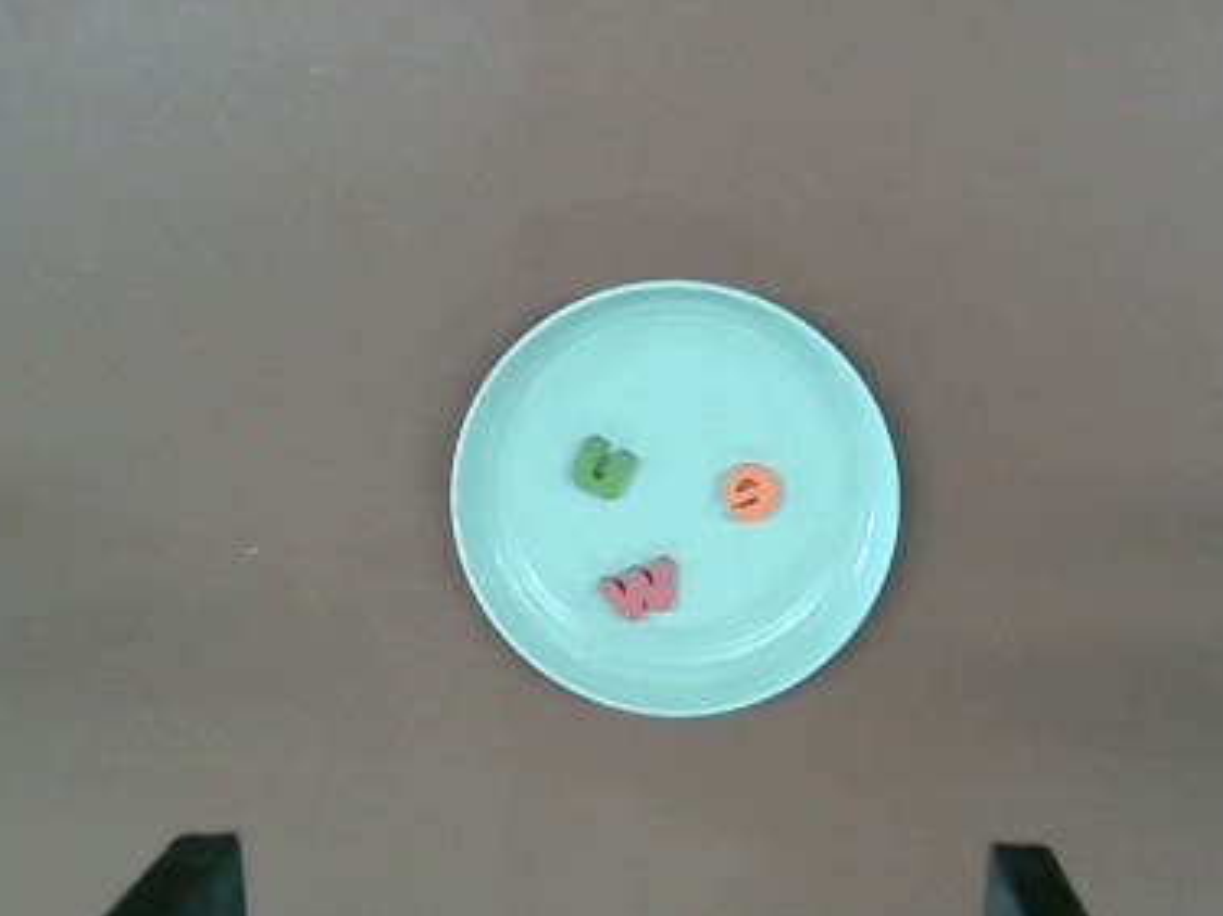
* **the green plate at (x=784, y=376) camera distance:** 56.2 centimetres
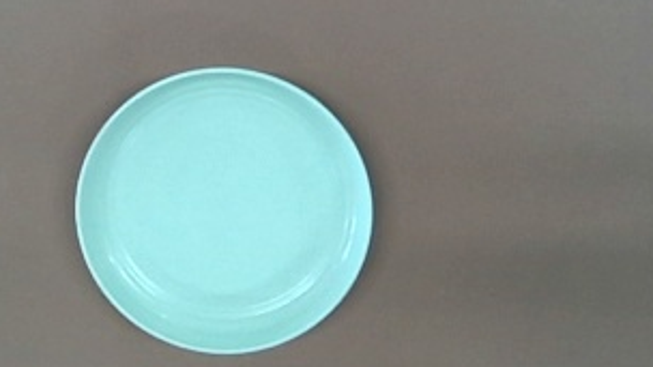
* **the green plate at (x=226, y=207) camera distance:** 57.4 centimetres
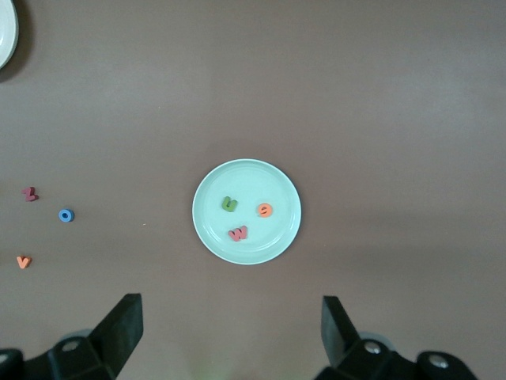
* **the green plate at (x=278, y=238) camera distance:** 57.6 centimetres
